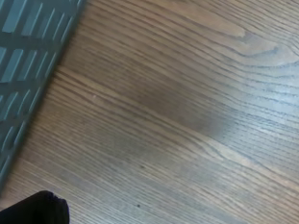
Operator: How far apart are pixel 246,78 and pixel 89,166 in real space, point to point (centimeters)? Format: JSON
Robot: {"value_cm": 19.9}
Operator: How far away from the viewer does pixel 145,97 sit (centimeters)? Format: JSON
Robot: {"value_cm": 34.7}
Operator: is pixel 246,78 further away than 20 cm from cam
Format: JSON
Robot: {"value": true}
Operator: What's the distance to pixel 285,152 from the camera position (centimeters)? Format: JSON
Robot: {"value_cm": 32.7}
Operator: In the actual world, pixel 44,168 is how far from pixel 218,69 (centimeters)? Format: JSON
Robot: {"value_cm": 22.2}
